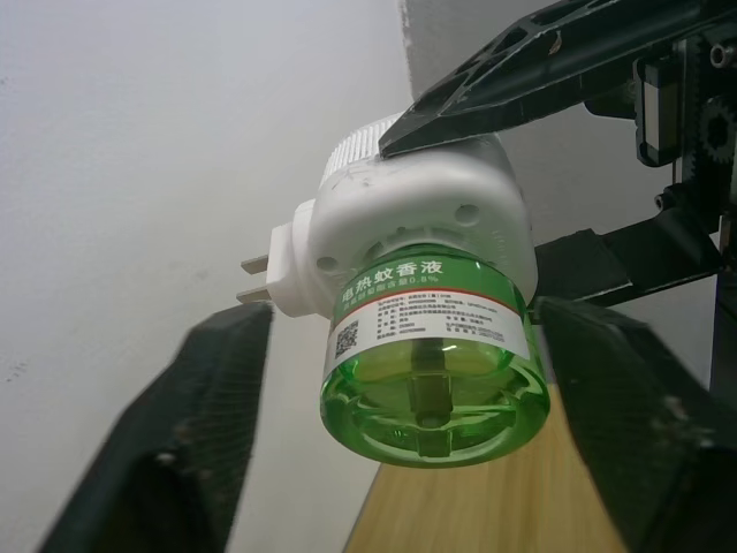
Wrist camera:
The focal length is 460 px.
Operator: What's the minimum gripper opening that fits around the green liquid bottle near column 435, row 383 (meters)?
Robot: about 0.039 m
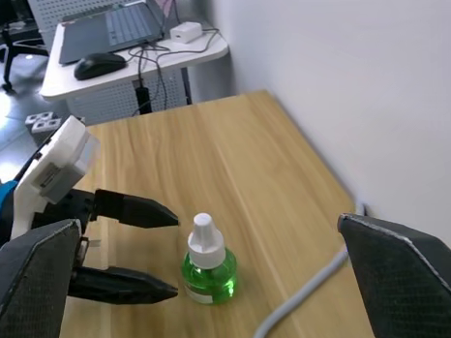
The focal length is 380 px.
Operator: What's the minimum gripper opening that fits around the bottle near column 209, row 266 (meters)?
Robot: about 0.038 m
